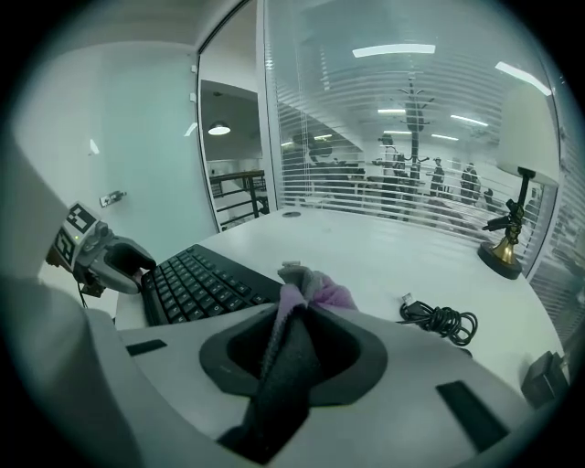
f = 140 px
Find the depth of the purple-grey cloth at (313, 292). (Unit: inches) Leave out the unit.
4.0
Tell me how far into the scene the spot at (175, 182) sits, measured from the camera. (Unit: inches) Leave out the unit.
36.2
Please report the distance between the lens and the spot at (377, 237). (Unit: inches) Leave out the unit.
11.7
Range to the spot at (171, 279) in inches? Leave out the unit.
6.6
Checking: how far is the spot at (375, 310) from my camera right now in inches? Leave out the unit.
5.4
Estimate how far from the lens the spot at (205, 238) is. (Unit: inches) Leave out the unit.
48.8
